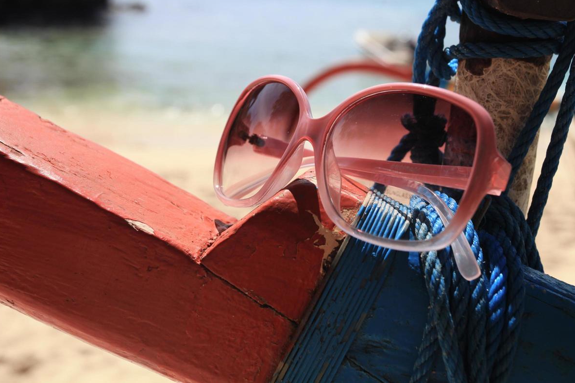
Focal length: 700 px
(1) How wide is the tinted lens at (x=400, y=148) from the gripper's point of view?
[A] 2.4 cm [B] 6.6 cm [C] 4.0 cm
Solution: B
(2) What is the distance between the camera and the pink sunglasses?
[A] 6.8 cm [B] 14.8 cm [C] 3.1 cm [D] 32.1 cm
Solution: D
